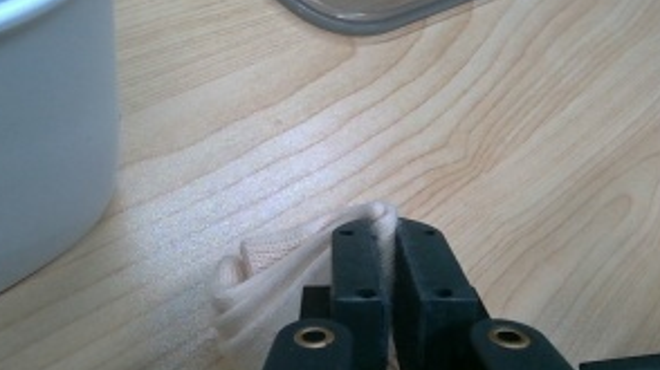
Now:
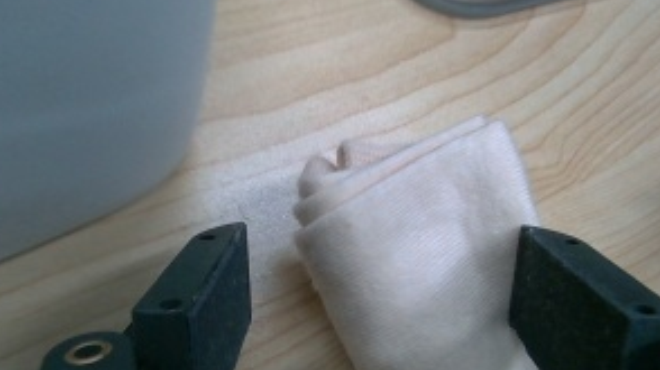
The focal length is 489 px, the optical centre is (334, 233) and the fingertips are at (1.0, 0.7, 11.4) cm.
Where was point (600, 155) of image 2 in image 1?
[502, 144]
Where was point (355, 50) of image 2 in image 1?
[263, 78]
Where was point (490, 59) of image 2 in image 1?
[391, 70]
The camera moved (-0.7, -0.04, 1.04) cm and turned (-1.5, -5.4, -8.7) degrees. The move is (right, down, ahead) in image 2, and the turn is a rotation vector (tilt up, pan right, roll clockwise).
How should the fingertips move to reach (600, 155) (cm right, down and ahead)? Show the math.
Same point in image 1: (502, 144)
Lens distortion: small
Without the rotation = (502, 144) rotated by (1.5, 5.4, 8.7) degrees = (569, 158)
Disparity in x = 569 - 600 = -31 px
Pixels from centre = 569 - 334 = 235 px
Depth = (focal length * move right - pixels from centre * move ahead) / disparity = (489 * (-0.7) - 235 * 1.04) / (-31) = (-342.3 - 244.4) / (-31) = -586.7 / (-31) = 18.9 cm
Right of the camera = (x - centre x) * depth / focal length = (600 - 334) * 18.9 / 489 = 10.3 cm
Down from the camera = (y - centre y) * depth / focal length = (155 - 233) * 18.9 / 489 = -3.0 cm
Offset = (right, down, depth) - fingertips = (10.3, -3.0, 18.9) - (1.0, 0.7, 11.4) = (9.3, -3.7, 7.5) cm
Between the fingers? no
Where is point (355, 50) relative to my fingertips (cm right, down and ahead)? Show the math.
Same point in image 1: (263, 78)
Lens distortion: small
Without the rotation = (263, 78) rotated by (1.5, 5.4, 8.7) degrees = (334, 59)
Disparity in x = 334 - 355 = -21 px
Pixels from centre = 334 - 334 = 0 px
Depth = (focal length * move right - pixels from centre * move ahead) / disparity = (489 * (-0.7) - 0 * 1.04) / (-21) = (-342.3 - 0) / (-21) = -342.3 / (-21) = 16.3 cm
Right of the camera = (x - centre x) * depth / focal length = (355 - 334) * 16.3 / 489 = 0.7 cm
Down from the camera = (y - centre y) * depth / focal length = (50 - 233) * 16.3 / 489 = -6.1 cm
Offset = (right, down, depth) - fingertips = (0.7, -6.1, 16.3) - (1.0, 0.7, 11.4) = (-0.3, -6.8, 4.9) cm
Between the fingers? no
